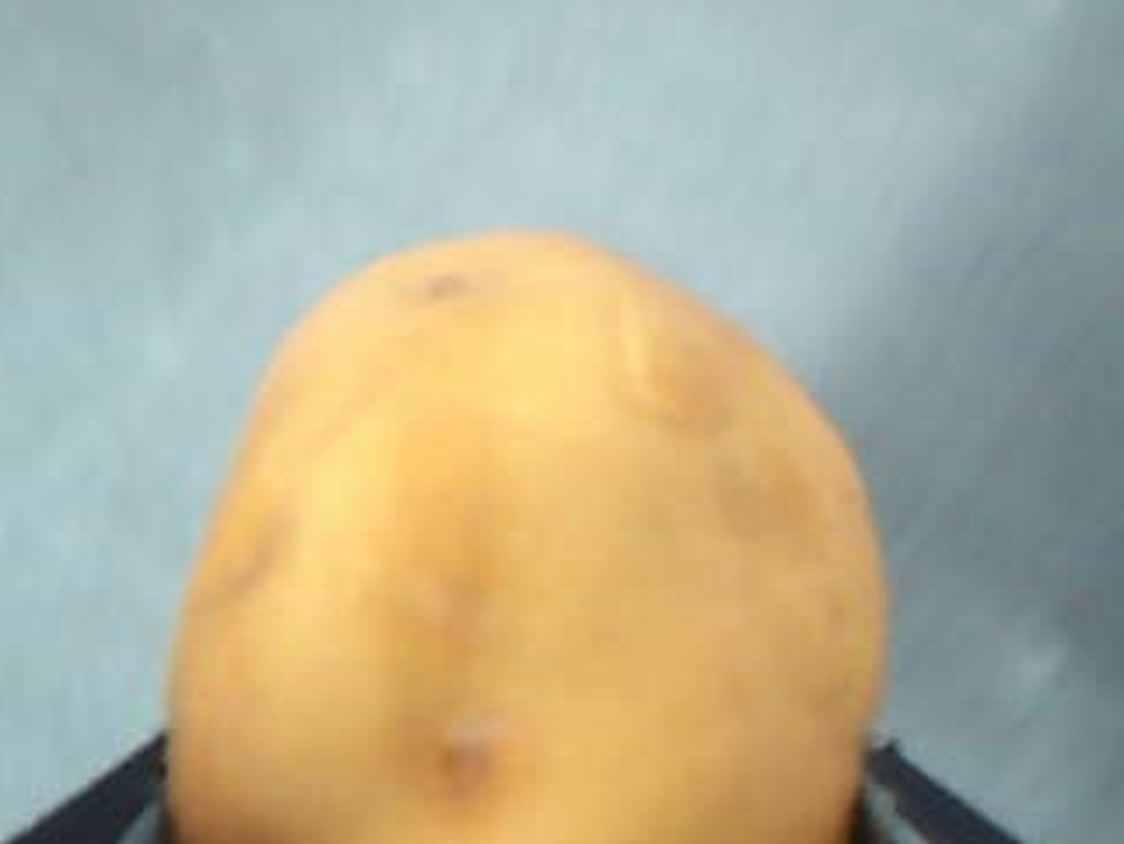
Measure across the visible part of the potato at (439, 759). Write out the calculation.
Actual span ≈ 4.9 cm
Opposite edges: (173, 750), (859, 775)
Apparent span = √((859 − 173)² + (775 − 750)²) = 686 px
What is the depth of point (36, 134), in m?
0.387
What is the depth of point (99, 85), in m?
0.392
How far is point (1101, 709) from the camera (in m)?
0.353
